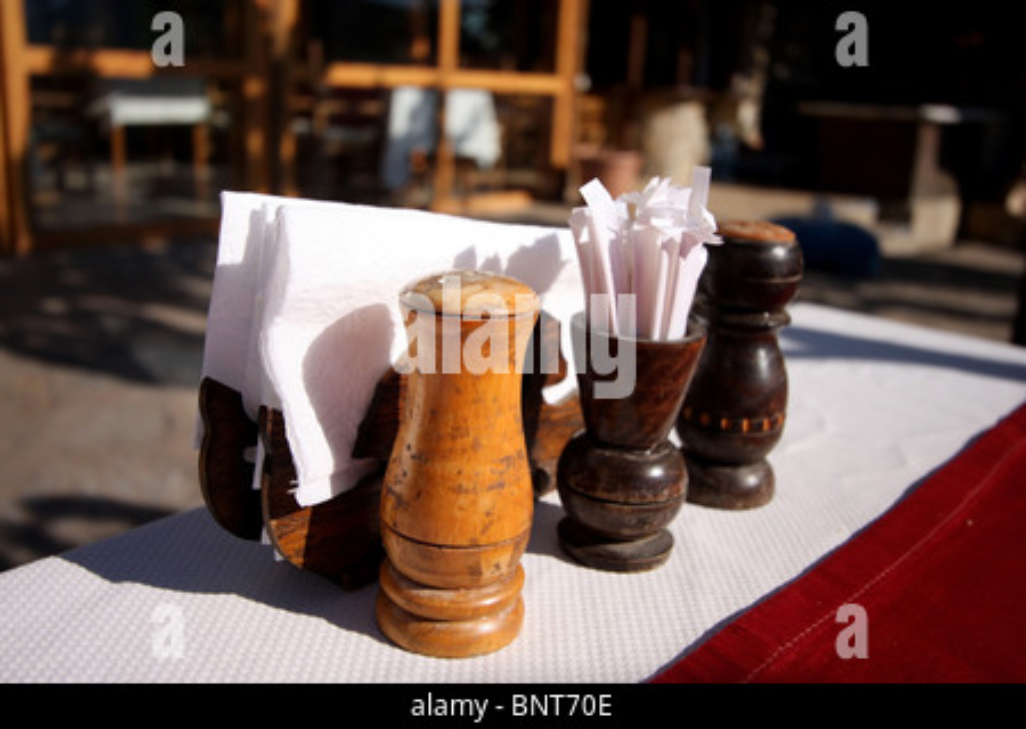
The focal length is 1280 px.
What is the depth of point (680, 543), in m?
0.529
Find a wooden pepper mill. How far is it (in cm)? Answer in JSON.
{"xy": [459, 468], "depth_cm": 42.6}
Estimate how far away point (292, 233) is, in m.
0.434
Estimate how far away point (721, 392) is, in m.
0.547
